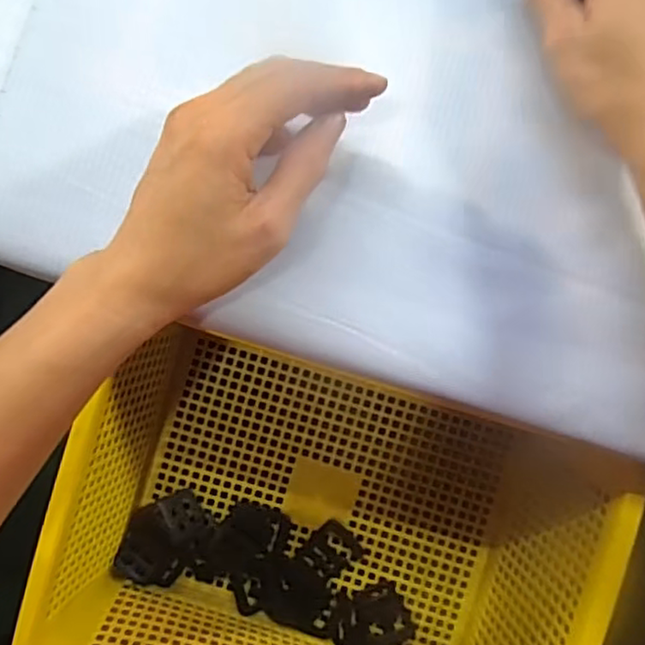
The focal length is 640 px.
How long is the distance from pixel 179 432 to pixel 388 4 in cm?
31.0

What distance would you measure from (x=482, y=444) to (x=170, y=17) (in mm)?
340

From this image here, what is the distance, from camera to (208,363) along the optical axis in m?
0.452

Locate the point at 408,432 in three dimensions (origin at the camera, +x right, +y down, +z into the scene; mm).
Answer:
(58, 74, 463)

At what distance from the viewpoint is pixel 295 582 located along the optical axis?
1.571 feet

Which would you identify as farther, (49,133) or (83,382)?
(49,133)

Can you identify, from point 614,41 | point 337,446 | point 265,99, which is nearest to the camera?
point 265,99

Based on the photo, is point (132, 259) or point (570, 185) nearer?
point (132, 259)

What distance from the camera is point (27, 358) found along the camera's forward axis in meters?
0.250

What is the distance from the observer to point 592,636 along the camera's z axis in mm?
375

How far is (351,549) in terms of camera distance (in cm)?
47.6

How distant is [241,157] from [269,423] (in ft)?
0.864

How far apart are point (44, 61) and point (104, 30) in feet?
0.110

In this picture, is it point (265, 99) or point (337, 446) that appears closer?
point (265, 99)

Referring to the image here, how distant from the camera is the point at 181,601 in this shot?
18.20 inches

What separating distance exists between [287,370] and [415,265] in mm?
167

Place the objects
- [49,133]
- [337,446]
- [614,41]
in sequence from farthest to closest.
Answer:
[337,446] > [49,133] > [614,41]

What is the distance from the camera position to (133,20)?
0.302 metres

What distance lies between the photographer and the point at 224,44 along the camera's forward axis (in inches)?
12.16

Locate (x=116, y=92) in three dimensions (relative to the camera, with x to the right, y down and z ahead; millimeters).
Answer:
(-102, -114, 303)

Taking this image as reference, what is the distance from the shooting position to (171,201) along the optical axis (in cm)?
24.0

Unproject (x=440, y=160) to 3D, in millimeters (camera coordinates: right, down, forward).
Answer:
(59, -82, 320)

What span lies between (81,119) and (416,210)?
0.564 feet
